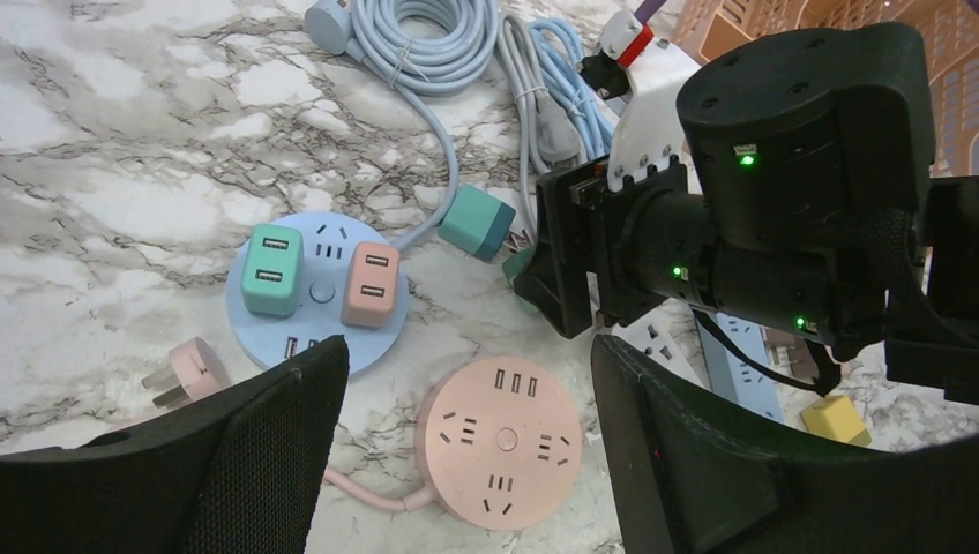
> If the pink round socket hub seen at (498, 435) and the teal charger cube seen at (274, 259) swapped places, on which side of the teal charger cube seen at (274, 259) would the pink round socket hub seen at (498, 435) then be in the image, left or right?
left
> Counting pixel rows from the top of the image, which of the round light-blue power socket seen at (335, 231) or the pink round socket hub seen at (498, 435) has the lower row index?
the round light-blue power socket
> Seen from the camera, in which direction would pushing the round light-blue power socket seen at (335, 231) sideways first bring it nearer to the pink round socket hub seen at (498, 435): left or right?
right
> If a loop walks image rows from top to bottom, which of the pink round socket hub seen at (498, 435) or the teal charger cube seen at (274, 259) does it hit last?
the pink round socket hub
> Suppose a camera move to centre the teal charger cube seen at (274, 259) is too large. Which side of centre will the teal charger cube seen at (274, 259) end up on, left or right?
right
